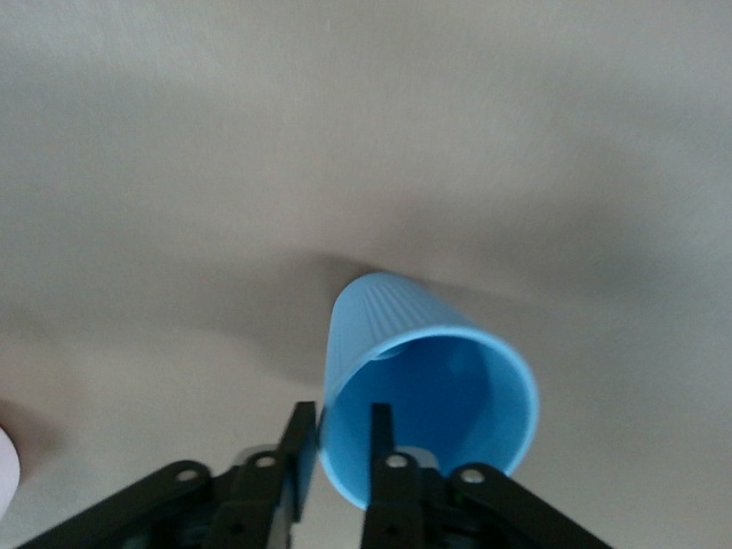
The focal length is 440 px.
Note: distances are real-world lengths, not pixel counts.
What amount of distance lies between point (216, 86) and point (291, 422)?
0.162 metres

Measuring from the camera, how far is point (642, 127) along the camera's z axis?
9.18 inches

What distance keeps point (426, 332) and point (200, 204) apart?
0.144 m

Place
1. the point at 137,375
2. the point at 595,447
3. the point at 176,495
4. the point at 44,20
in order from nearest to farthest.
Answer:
the point at 176,495, the point at 44,20, the point at 137,375, the point at 595,447

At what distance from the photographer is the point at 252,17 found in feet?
0.667

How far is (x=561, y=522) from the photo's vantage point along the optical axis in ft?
0.307

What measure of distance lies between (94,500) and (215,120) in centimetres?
25.4

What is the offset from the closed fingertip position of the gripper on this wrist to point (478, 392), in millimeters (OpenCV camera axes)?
(58, -13, 28)

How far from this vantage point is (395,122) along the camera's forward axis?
224 millimetres

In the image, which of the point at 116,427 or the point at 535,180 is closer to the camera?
the point at 535,180

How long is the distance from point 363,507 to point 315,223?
0.141 metres

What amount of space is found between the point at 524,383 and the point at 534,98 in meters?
0.146

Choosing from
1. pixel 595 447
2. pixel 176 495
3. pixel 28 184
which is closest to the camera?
pixel 176 495

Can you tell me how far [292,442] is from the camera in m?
0.132

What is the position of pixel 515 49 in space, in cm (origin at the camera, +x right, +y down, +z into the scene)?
(7.2, -11.3, 21.6)

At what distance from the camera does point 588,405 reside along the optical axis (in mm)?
290

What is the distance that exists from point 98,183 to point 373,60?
0.151 metres

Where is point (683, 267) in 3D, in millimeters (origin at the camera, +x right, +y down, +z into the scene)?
(187, -7, 262)

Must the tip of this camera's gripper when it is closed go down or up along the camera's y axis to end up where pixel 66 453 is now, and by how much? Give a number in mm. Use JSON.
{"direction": "down", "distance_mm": 46}

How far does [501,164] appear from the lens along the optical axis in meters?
0.234

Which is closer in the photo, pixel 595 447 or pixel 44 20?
pixel 44 20

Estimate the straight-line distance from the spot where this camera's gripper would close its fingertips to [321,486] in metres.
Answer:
0.153

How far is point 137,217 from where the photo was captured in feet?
0.754

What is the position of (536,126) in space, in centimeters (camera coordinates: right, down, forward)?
(8.7, -8.0, 22.9)

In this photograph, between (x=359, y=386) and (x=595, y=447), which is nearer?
(x=359, y=386)

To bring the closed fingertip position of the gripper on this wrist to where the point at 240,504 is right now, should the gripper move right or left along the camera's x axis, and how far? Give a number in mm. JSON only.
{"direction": "left", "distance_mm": 17}

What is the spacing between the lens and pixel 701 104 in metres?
0.231
